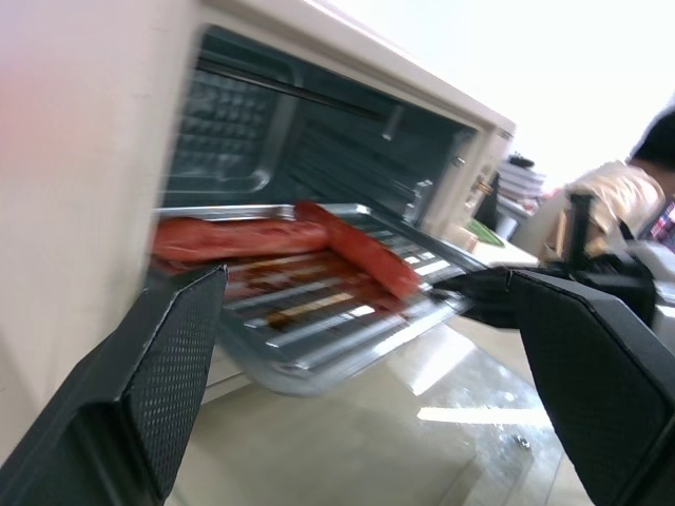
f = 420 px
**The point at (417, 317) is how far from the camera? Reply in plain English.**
Approximately 23.2 cm.

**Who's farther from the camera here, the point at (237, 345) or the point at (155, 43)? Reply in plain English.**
The point at (237, 345) lies farther out.

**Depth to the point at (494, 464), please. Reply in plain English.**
28.1 cm from the camera.

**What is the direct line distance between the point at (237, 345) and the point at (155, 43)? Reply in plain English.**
About 10.6 cm.

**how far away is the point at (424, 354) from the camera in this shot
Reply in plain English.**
The point at (424, 354) sits about 37.4 cm away.

